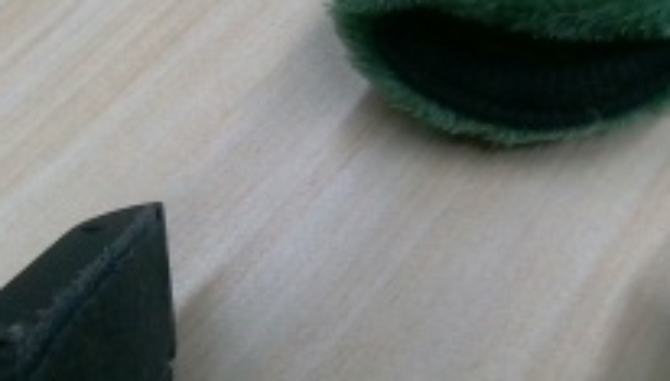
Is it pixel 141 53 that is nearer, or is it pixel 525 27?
pixel 525 27

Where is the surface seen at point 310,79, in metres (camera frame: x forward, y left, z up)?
(0.125, 0.004, 0.019)

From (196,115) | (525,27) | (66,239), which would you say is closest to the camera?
(66,239)

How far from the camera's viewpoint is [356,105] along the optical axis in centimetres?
12.2

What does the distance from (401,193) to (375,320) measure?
0.070 feet

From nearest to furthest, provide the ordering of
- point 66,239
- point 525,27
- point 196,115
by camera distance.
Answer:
1. point 66,239
2. point 525,27
3. point 196,115

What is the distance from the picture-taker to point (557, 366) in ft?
0.329

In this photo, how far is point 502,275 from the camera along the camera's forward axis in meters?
0.107

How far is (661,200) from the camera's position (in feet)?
0.363

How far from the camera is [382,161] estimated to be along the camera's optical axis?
11.7 cm

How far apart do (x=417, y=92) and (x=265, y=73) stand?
0.031m

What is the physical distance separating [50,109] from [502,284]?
8.2cm

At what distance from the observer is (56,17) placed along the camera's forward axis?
0.441 ft

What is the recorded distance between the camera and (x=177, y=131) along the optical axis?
12.2 centimetres

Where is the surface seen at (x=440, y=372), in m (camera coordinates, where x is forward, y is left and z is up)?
(0.101, -0.015, -0.026)

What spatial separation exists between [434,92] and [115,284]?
5.7 centimetres

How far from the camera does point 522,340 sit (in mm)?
102

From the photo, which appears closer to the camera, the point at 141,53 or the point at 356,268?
the point at 356,268

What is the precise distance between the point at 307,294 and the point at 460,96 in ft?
0.126

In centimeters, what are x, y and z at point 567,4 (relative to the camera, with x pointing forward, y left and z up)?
(9.8, -3.3, 2.6)

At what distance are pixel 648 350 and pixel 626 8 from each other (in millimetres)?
50

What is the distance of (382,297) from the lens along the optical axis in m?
0.107

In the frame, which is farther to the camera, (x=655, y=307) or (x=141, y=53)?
(x=141, y=53)
